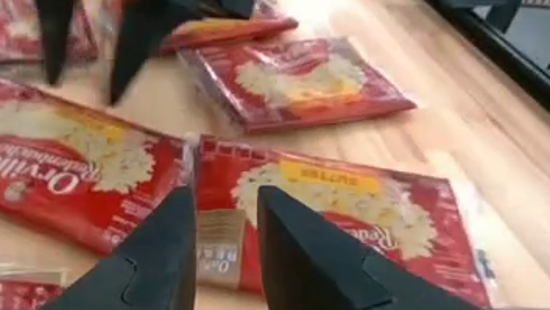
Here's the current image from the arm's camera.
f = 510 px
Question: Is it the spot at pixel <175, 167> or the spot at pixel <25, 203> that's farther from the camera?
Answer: the spot at pixel <175, 167>

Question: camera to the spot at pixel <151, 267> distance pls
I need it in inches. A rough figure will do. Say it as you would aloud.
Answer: three inches

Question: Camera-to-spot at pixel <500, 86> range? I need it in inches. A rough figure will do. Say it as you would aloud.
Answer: twenty inches

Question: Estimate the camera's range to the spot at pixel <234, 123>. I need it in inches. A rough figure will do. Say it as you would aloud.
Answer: fourteen inches

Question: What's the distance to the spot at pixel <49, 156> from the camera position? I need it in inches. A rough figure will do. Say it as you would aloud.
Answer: eleven inches

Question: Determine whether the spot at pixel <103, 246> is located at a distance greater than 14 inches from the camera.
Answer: no

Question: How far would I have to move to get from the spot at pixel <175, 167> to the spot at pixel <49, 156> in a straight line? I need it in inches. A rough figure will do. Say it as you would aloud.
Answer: three inches

